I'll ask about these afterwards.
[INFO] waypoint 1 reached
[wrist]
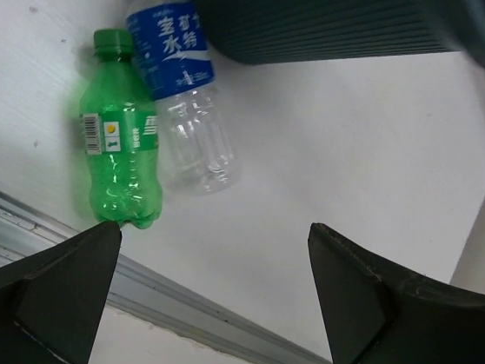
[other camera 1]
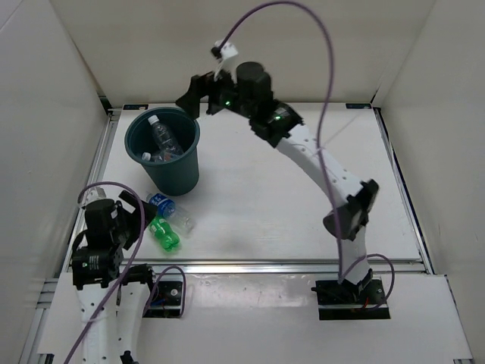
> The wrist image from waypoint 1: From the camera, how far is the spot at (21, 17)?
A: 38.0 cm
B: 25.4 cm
B
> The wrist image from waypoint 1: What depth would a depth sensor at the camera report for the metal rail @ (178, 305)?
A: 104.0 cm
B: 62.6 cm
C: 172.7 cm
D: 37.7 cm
D
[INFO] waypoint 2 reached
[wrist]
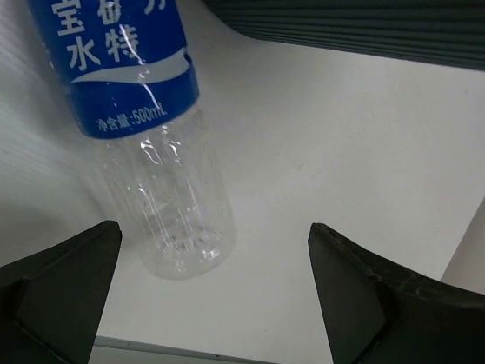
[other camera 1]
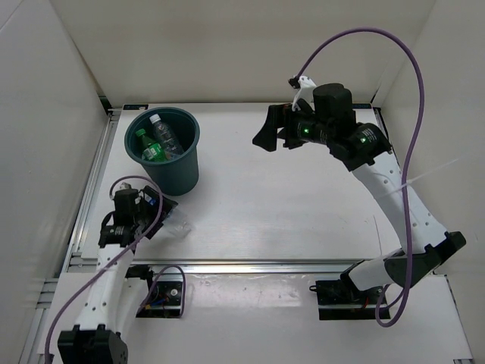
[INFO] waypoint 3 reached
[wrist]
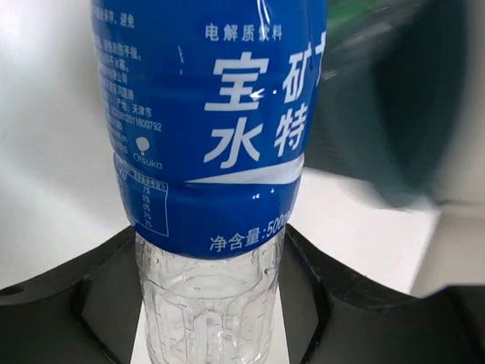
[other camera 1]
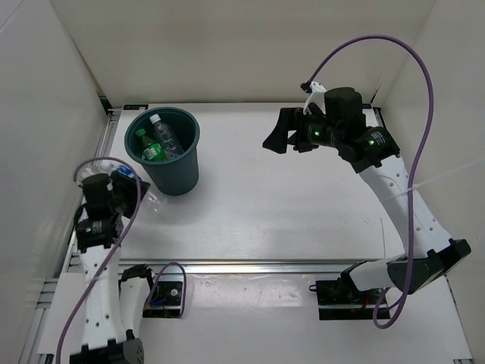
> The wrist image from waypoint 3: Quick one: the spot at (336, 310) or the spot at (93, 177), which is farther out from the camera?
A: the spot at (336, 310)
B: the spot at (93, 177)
B
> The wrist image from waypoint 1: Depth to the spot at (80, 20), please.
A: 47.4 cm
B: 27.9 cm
B
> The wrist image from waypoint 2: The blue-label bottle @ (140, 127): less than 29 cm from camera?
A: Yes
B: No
A
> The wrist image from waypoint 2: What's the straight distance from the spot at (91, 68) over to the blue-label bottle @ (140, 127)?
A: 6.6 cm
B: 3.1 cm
B
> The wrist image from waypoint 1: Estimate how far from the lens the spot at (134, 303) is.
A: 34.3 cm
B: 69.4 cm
A
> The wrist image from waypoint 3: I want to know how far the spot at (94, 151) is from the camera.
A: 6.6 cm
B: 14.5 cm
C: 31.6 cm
C
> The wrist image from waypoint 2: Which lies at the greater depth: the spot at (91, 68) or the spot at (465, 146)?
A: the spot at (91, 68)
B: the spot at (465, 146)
B
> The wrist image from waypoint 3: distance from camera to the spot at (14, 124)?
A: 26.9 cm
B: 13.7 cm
A
